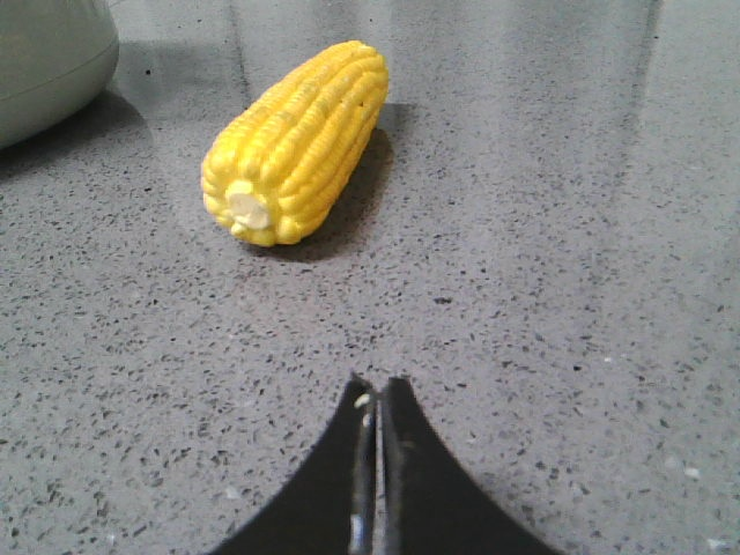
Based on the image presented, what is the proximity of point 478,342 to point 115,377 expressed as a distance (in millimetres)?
116

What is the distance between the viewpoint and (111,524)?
141 millimetres

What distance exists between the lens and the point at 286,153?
20.6cm

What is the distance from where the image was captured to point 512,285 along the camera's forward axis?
20.2 centimetres

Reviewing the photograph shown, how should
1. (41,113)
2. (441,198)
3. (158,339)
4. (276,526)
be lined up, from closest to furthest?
(276,526) → (158,339) → (441,198) → (41,113)

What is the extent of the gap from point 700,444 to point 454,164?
16.8 cm

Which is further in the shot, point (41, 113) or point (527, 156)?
point (41, 113)

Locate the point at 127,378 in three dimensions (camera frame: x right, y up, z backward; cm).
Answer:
(-7.8, -3.6, -18.0)

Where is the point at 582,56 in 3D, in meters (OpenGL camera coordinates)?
(0.140, 0.141, -0.385)

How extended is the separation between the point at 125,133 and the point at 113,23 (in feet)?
0.281

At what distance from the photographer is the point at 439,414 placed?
160 mm

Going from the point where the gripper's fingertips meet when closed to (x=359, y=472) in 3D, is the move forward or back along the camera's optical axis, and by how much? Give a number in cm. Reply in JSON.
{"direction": "back", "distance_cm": 3.6}

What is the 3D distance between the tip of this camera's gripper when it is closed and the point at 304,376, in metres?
0.062

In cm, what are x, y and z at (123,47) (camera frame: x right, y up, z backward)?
(-21.1, 18.3, -48.0)

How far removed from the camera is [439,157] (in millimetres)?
285

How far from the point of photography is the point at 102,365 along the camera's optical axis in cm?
18.5

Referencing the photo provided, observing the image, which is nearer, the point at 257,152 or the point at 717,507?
the point at 717,507

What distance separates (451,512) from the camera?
71 mm

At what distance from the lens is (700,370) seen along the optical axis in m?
0.166

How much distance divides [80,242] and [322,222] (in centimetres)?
10.7

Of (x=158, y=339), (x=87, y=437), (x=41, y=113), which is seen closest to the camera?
(x=87, y=437)

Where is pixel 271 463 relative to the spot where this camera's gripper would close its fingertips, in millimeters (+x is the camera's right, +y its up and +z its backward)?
(-28, -21, -34)

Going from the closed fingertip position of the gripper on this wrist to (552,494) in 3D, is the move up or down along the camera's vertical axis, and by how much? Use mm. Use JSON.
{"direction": "down", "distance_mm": 24}

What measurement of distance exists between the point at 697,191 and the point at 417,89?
0.589 feet

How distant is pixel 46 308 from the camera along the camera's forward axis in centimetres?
21.1

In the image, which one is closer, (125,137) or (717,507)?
(717,507)
